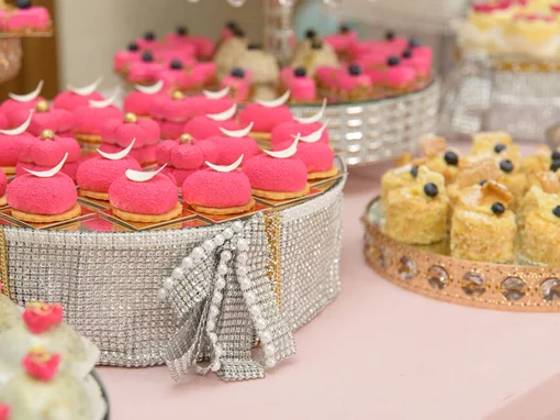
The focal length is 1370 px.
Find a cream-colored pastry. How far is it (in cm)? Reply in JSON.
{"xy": [483, 224], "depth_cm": 100.7}
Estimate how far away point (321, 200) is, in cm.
96.6
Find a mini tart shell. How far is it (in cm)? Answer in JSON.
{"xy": [46, 218], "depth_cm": 89.6}
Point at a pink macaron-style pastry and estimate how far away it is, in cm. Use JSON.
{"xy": [43, 196], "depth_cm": 89.1}
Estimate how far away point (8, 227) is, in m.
0.889
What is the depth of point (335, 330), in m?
0.991
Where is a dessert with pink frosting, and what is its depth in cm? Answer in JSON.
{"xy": [145, 197], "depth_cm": 89.5}
